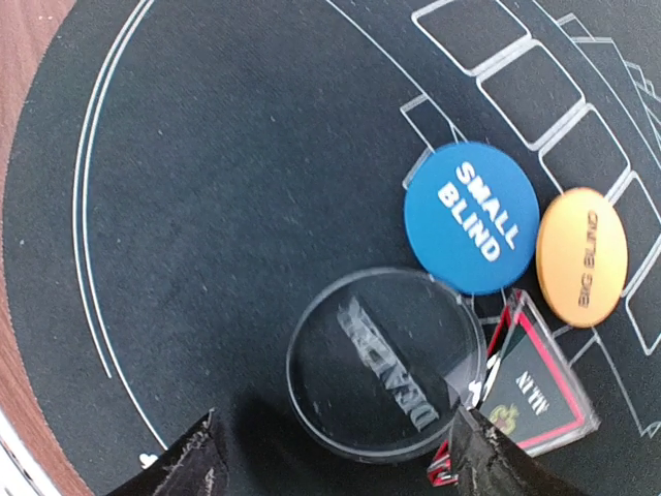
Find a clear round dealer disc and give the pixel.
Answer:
(385, 363)

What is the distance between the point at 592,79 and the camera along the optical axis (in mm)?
114

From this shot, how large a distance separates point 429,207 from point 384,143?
0.025 m

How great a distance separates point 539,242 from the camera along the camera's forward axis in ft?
0.338

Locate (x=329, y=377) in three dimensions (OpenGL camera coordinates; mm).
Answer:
(-2, -40, -102)

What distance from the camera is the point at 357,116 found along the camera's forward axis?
0.359 ft

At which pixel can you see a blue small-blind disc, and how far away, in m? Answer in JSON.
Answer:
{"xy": [473, 218], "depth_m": 0.104}

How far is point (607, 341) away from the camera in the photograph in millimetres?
106

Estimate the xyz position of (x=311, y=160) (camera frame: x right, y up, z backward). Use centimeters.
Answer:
(-0.8, 2.7, -10.8)

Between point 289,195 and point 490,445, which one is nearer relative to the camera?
point 490,445

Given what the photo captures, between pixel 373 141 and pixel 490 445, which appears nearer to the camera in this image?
pixel 490 445

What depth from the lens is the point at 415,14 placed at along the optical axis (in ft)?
0.372

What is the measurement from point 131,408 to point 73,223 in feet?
0.231

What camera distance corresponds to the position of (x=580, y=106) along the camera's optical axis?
4.43 inches

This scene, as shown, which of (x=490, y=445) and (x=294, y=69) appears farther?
(x=294, y=69)

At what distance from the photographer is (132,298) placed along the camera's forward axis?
103 mm

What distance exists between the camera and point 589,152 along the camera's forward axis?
111 millimetres

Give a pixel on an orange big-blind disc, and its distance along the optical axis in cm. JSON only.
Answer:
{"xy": [583, 257], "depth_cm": 10.2}

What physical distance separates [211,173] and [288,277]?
0.138ft

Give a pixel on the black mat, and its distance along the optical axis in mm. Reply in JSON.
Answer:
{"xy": [207, 185], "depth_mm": 107}

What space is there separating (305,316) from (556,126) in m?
0.116

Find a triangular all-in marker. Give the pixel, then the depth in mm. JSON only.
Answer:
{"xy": [532, 398], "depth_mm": 98}
